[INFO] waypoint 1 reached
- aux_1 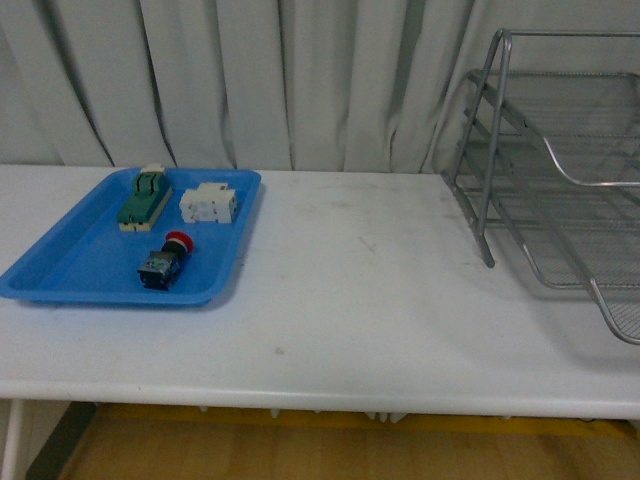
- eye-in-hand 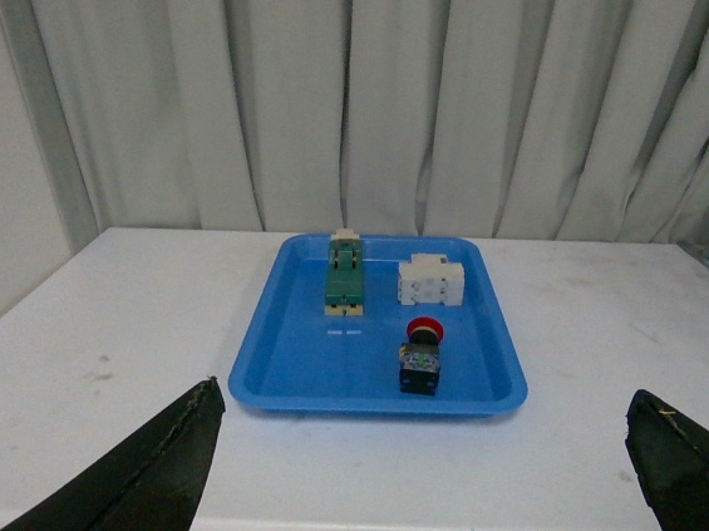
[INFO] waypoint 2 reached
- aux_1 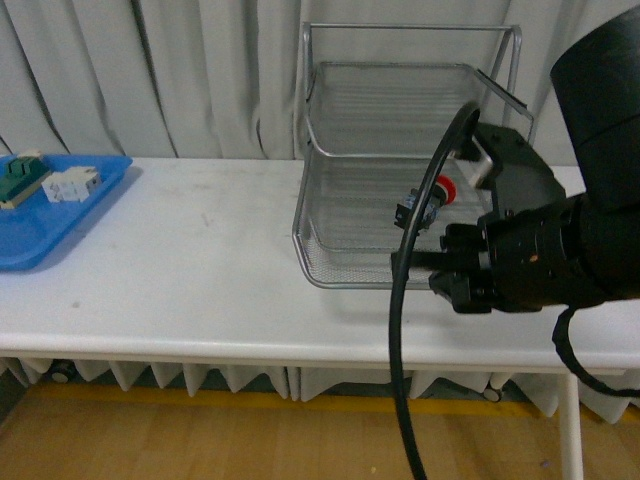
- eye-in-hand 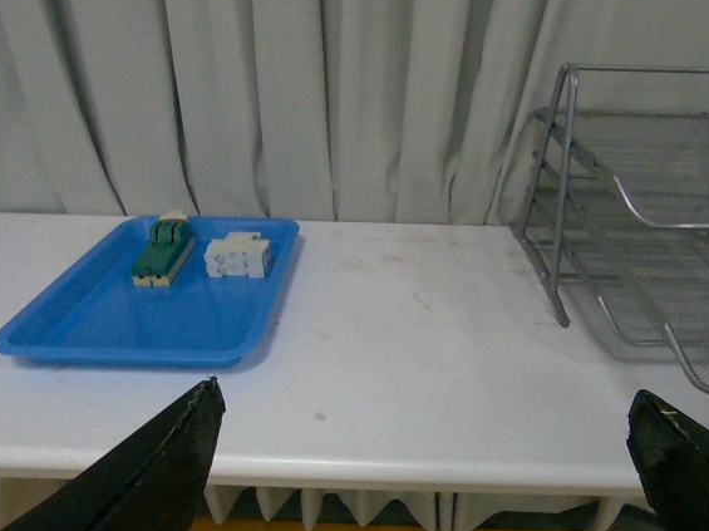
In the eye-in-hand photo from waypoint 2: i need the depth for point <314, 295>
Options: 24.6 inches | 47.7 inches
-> 24.6 inches
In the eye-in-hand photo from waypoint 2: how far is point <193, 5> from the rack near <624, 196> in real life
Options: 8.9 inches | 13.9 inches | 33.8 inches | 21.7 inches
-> 21.7 inches
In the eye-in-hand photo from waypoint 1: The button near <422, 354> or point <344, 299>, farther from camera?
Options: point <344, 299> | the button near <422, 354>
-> point <344, 299>
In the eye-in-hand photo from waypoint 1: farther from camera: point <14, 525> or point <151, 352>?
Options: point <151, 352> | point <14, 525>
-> point <151, 352>
